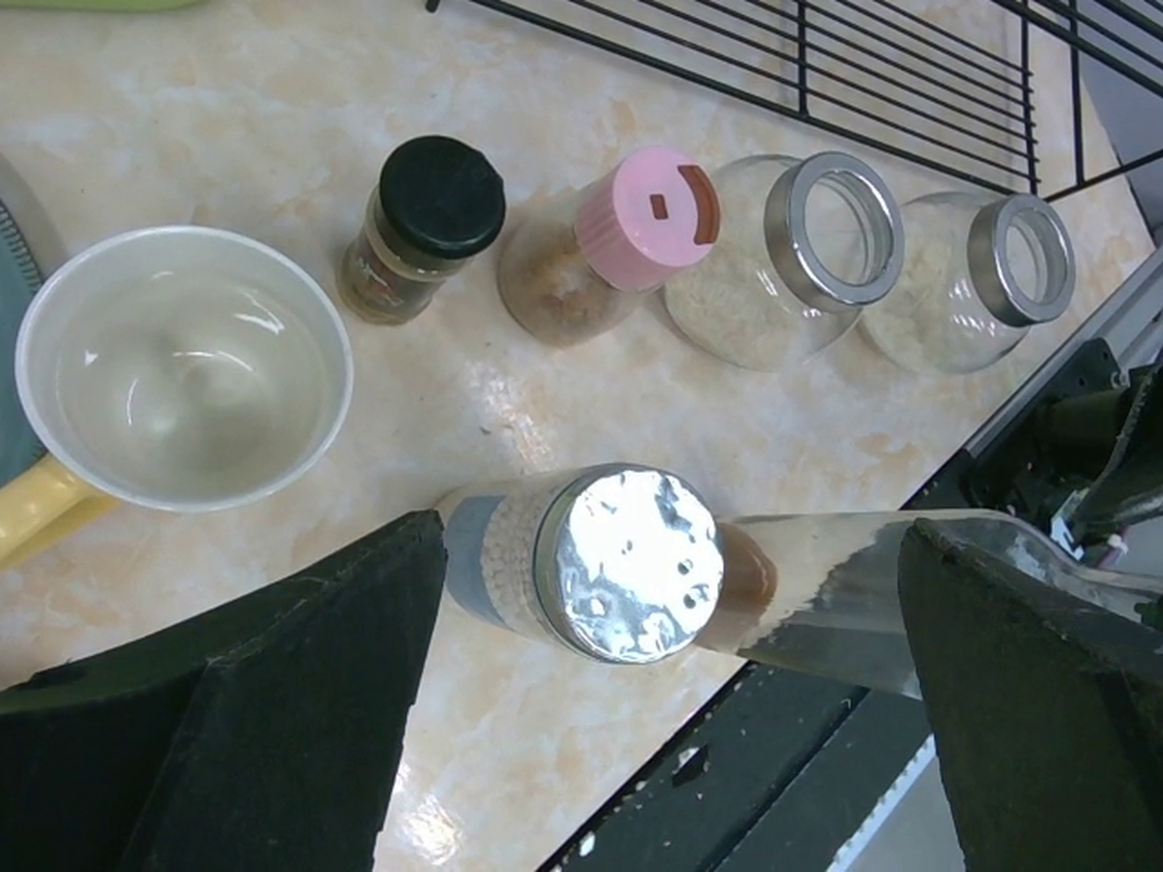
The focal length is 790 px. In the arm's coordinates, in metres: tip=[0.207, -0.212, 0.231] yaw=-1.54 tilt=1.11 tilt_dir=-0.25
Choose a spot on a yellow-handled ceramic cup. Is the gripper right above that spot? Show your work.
Yellow-handled ceramic cup: at (182, 353)
Going straight down, the gripper lands at: (522, 547)
Offset right in the image ~ -0.094 m
Offset up in the image ~ 0.075 m
Image right, in the arm's axes = (cos(yaw), sin(yaw)) = (cos(-1.54), sin(-1.54)) = (0.031, -1.000)
Image up, in the arm's axes = (-sin(yaw), cos(yaw)) = (1.000, 0.031)
Move = offset right * image right + offset up * image up = -0.094 * (0.031, -1.000) + 0.075 * (1.000, 0.031) = (0.072, 0.096) m
New position = tip + move = (0.207, -0.212) + (0.072, 0.096) = (0.279, -0.116) m
Length of the move = sqrt(0.072**2 + 0.096**2) = 0.120 m
Lined up (within 0.02 m)? 0.120 >= 0.02, so no
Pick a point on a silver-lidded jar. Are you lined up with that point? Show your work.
Silver-lidded jar: at (584, 549)
Going straight down, the gripper lands at: (522, 547)
Offset right in the image ~ 0.014 m
Offset up in the image ~ 0.000 m
Image right, in the arm's axes = (cos(yaw), sin(yaw)) = (cos(-1.54), sin(-1.54)) = (0.031, -1.000)
Image up, in the arm's axes = (-sin(yaw), cos(yaw)) = (1.000, 0.031)
Move = offset right * image right + offset up * image up = 0.014 * (0.031, -1.000) + 0.000 * (1.000, 0.031) = (0.000, -0.014) m
New position = tip + move = (0.207, -0.212) + (0.000, -0.014) = (0.207, -0.226) m
Length of the move = sqrt(0.000**2 + (-0.014)**2) = 0.014 m
Lined up (within 0.02 m)? 0.014 < 0.02, so yes
